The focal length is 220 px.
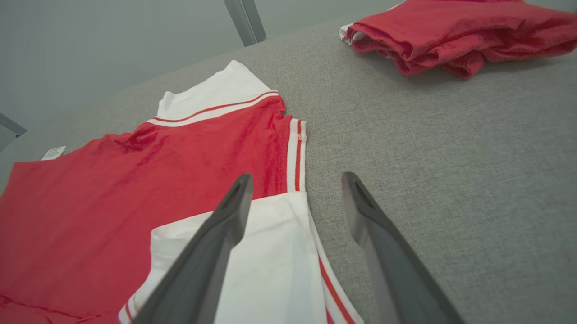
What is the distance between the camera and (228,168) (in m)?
0.202

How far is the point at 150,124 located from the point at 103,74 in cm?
67.3

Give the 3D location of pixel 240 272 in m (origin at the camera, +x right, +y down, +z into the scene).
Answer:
(-0.031, 0.074, 0.148)

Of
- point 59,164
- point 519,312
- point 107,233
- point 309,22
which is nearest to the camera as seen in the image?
point 519,312

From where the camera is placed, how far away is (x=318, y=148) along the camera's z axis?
0.639 feet

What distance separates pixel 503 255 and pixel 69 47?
100.4 centimetres

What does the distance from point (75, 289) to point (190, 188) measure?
0.436ft

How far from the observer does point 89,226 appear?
216 mm

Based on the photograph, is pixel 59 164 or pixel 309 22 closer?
pixel 59 164

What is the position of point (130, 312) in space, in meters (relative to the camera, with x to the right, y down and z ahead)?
(-0.110, 0.107, 0.152)

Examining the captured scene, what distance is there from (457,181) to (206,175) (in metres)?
0.200

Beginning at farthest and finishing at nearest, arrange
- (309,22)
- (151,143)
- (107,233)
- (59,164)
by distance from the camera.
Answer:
(309,22), (59,164), (151,143), (107,233)

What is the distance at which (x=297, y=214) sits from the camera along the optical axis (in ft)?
0.511

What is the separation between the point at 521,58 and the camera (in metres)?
0.180

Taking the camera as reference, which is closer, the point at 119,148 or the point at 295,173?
the point at 295,173

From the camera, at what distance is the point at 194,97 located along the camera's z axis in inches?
11.44

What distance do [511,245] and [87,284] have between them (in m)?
0.319

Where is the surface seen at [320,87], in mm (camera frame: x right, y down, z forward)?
(37, -81, 241)

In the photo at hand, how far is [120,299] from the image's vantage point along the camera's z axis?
0.557 ft

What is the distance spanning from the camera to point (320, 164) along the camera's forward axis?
0.185 m

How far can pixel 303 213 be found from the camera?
0.156 m

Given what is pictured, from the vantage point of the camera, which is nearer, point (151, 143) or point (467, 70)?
point (467, 70)

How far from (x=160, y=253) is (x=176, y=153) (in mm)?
107
